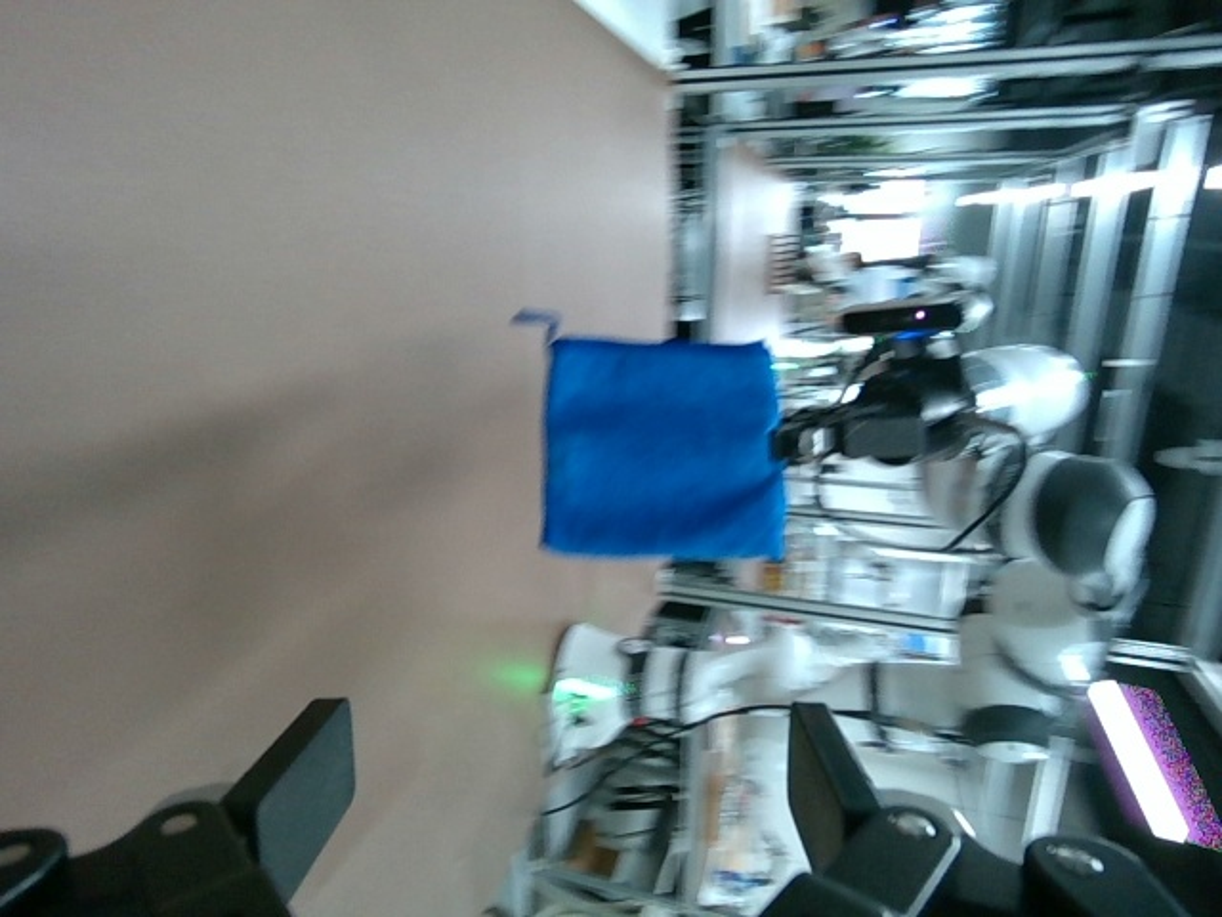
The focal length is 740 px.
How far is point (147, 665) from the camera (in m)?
0.462
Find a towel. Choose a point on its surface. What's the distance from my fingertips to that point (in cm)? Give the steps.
Where the fingertips would meet: at (570, 746), depth ≈ 16.4 cm
Towel: at (663, 469), depth ≈ 51.7 cm
Ahead = object depth - fingertip depth = 51.7 - 16.4 = 35.3 cm
Right of the fingertips ≈ 4.3 cm
Down from the fingertips ≈ -6.1 cm
Total distance = sqrt(ahead^2 + right^2 + down^2) = sqrt(35.3^2 + 4.3^2 + (-6.1)^2) = 36.1 cm
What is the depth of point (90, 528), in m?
0.419
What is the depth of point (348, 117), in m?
0.599
